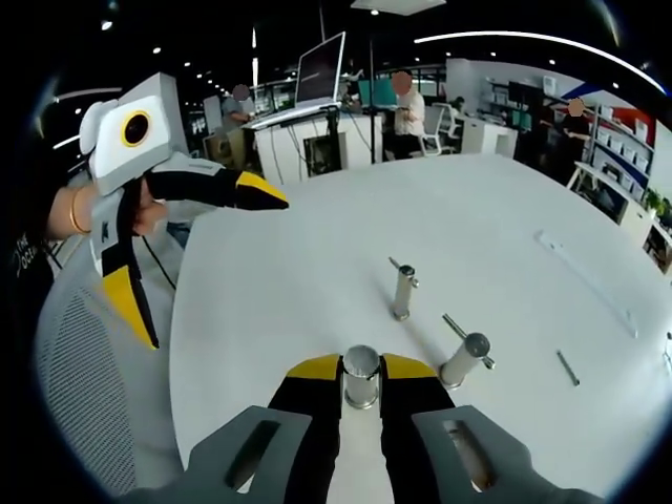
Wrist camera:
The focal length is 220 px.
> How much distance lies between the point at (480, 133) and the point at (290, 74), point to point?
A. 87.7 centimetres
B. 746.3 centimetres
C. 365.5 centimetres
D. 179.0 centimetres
C
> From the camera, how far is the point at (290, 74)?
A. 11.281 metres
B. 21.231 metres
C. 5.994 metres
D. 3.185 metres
D
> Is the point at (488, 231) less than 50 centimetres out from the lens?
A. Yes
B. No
A
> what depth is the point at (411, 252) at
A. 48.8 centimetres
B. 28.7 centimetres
B
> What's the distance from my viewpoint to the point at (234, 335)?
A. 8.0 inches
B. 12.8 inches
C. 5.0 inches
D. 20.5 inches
A
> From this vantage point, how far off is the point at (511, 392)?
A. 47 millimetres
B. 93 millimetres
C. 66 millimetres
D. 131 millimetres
D
